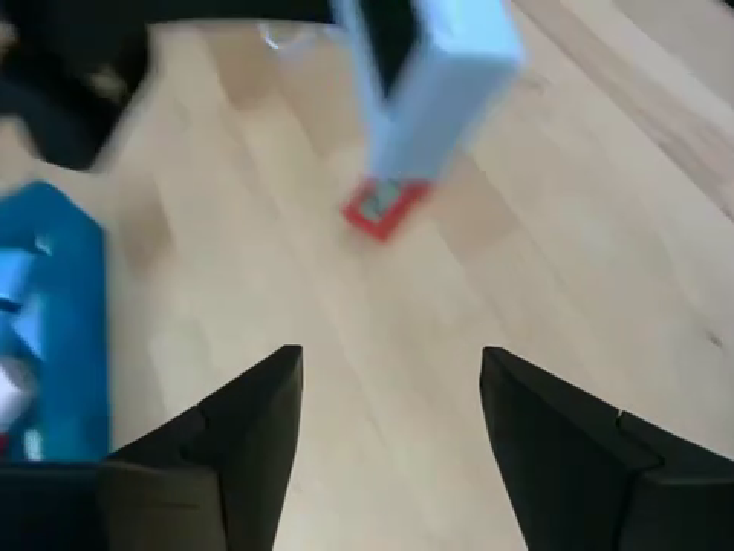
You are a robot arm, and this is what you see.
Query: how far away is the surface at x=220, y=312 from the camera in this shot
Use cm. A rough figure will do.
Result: 37 cm
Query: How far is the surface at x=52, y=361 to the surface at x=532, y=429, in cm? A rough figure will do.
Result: 35 cm
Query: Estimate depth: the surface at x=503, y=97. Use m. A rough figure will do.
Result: 0.36 m
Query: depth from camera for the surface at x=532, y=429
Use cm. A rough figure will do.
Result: 8 cm
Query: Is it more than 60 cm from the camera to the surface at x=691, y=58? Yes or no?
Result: No
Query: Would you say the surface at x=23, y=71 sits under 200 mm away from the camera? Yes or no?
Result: Yes
